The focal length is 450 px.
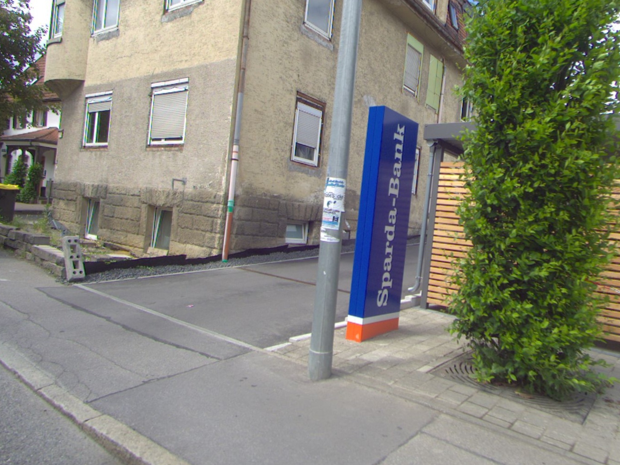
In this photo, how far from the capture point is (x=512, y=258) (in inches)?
148

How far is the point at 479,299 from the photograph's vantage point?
3898 mm

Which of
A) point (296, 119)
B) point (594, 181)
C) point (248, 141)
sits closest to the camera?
point (594, 181)

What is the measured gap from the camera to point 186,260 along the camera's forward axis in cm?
926

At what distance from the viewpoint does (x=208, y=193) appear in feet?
33.5

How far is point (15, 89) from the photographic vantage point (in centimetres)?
1909

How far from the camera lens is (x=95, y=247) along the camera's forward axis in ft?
42.6

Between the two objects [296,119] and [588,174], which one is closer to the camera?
[588,174]

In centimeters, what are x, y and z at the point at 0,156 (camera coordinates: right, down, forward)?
(-2028, -484, 3251)

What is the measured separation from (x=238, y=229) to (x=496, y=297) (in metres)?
7.32

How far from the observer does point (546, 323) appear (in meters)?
3.55

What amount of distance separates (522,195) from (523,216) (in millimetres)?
167

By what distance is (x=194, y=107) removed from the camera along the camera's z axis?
1072cm

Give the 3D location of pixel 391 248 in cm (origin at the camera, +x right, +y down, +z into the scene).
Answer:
(93, 18, 513)

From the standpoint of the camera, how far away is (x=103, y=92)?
44.6ft

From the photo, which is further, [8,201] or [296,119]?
[8,201]

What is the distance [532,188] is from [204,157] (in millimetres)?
8117

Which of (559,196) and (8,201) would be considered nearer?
(559,196)

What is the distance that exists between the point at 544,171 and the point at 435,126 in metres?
3.27

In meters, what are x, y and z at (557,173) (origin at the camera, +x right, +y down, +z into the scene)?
(1.95, -0.44, 3.38)

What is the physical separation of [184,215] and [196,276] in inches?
99.0

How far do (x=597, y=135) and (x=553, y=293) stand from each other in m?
1.30

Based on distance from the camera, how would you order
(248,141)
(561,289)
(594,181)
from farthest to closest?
(248,141) > (561,289) > (594,181)
